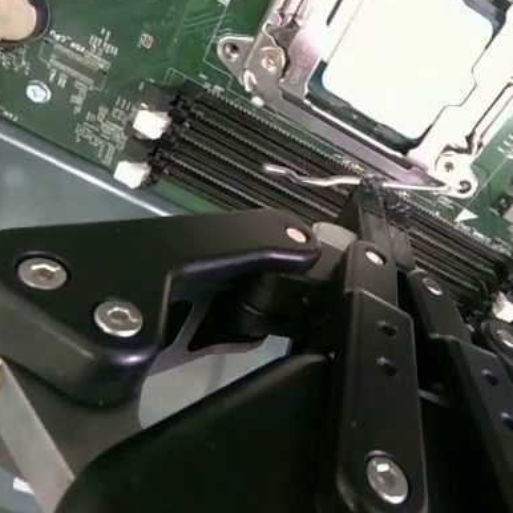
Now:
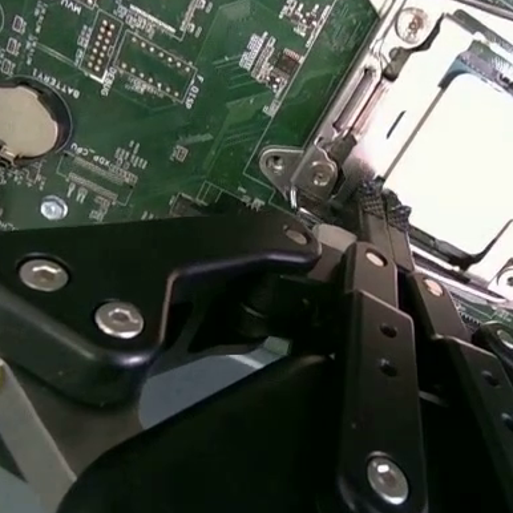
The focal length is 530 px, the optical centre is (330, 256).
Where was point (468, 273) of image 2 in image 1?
[409, 158]
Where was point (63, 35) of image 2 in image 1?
out of view
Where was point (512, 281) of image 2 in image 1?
[449, 166]
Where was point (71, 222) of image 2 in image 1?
[54, 106]
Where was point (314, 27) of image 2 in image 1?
out of view
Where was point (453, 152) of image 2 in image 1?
[387, 37]
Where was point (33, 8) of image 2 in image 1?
out of view
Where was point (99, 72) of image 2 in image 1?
out of view
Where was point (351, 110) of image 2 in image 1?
out of view
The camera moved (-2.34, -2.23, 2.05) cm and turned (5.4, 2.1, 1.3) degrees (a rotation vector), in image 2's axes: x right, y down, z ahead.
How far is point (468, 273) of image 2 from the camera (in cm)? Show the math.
Same point in image 1: (409, 158)
Lens distortion: small
Without the rotation = (409, 158) rotated by (-5.4, -2.1, -1.3) degrees = (387, 208)
Disparity in x = 387 - 468 = -81 px
Pixels from centre = 387 - 330 = 57 px
Depth = (focal length * move right - pixels from centre * move ahead) / disparity = (530 * (-2.34) - 57 * 2.05) / (-81) = (-1240.2 - 116.85) / (-81) = -1357.05 / (-81) = 16.8 cm
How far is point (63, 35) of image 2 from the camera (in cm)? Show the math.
Same point in image 1: out of view, so can't triangulate
Depth ≈ 13.7 cm
